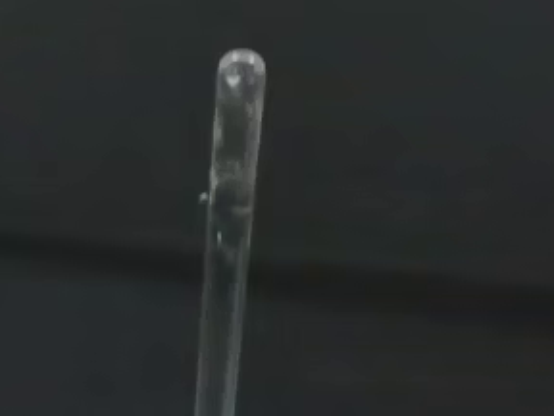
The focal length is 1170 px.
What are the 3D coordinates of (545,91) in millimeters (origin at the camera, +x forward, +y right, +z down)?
(636, 140, -61)

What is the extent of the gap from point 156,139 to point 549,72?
21.9cm

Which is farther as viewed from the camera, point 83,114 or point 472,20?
point 472,20

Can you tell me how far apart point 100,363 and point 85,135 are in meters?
0.151

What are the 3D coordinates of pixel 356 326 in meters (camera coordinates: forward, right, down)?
(0.493, 0.033, 0.050)

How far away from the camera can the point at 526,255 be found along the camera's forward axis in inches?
21.08

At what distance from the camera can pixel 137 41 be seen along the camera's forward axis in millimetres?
646

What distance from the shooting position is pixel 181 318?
48.8 cm

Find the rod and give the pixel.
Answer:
[218,390]

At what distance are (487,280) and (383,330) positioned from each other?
5.8 centimetres

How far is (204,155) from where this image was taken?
0.574 m

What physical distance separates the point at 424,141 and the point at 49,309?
0.214m

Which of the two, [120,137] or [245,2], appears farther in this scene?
[245,2]

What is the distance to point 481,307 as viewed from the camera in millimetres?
507

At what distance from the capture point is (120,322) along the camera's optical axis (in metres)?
0.483

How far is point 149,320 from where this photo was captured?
485mm

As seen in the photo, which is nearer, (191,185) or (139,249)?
(139,249)

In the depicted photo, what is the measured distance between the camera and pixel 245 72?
7.65 inches
